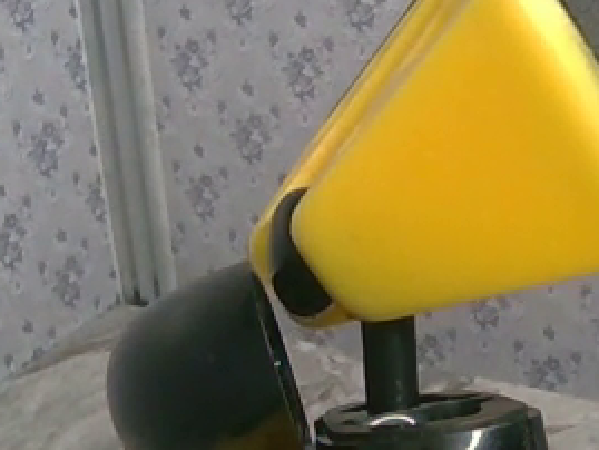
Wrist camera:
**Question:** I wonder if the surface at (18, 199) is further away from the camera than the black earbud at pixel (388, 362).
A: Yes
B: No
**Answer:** A

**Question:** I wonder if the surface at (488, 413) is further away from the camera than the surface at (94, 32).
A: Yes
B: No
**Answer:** B

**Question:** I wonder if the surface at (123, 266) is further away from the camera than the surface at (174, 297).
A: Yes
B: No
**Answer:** A

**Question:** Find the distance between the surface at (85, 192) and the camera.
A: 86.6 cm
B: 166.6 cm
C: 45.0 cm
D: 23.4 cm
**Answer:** A

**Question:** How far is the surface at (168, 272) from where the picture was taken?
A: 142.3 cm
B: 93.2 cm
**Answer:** B

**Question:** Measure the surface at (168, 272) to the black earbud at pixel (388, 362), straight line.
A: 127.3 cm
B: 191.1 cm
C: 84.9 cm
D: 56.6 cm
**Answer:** C

